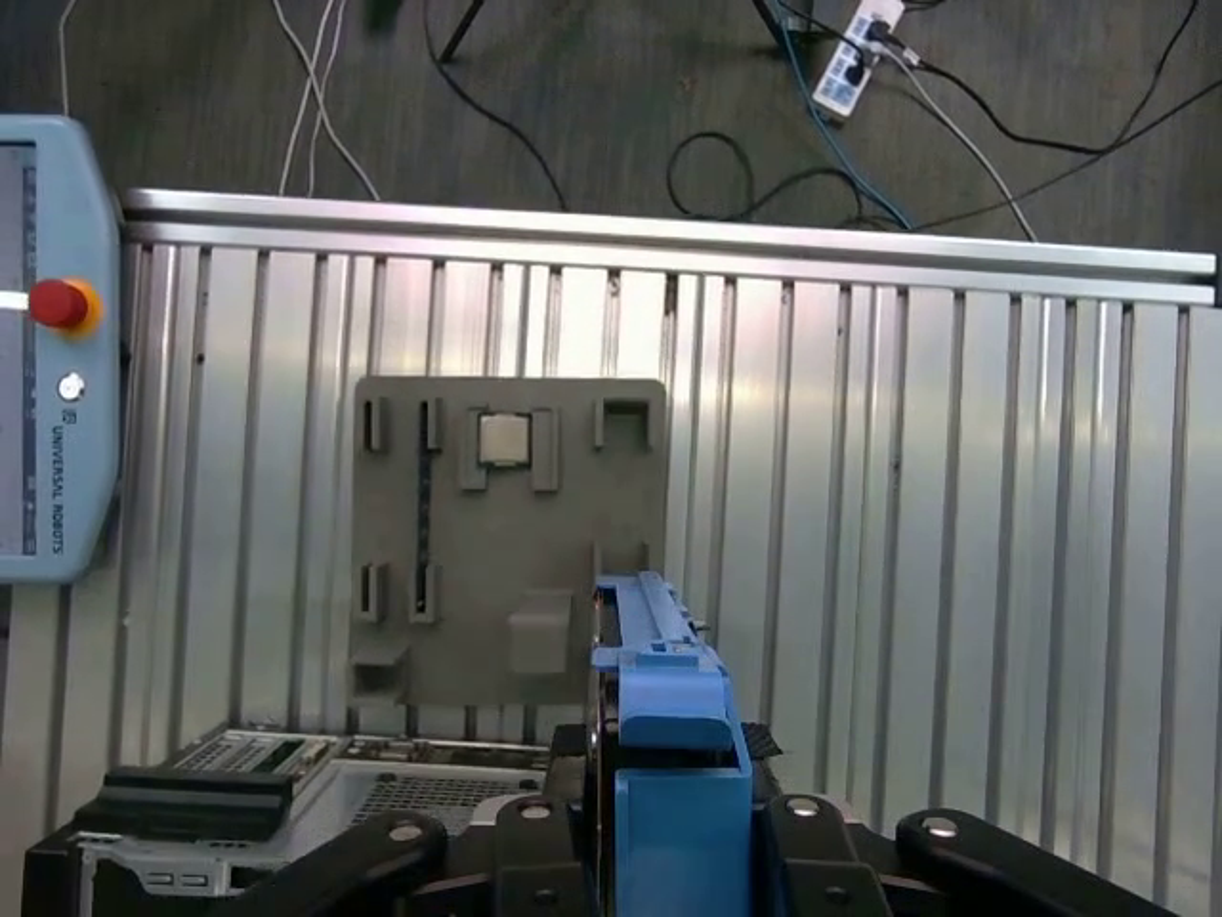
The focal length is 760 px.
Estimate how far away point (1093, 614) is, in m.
0.521
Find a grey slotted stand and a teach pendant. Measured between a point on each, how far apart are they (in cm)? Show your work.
Grey slotted stand: pixel (449, 631), depth ≈ 50.3 cm
Teach pendant: pixel (50, 344), depth ≈ 47.3 cm
Gap in the image plane ≈ 30.9 cm
Depth gap = 50.3 - 47.3 = 3.0 cm
Total distance = sqrt(gap in the image plane^2 + depth gap^2) = sqrt(30.9^2 + 3.0^2) = 31.0 cm
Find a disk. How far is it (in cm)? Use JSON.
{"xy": [659, 717], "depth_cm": 12.4}
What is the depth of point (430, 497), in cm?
50.4
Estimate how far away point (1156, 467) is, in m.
0.524
